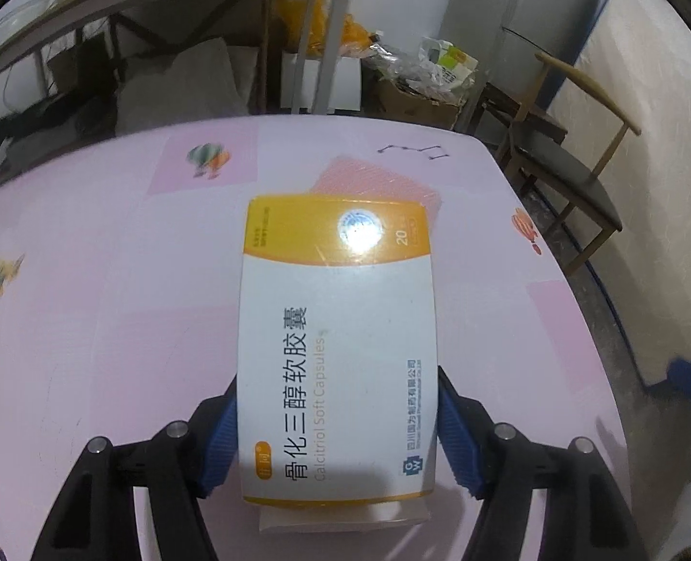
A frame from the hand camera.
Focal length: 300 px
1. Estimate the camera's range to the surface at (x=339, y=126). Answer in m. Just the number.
0.275
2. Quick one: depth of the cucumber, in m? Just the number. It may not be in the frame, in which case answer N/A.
N/A
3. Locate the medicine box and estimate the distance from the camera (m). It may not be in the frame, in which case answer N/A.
(x=337, y=360), 0.095 m
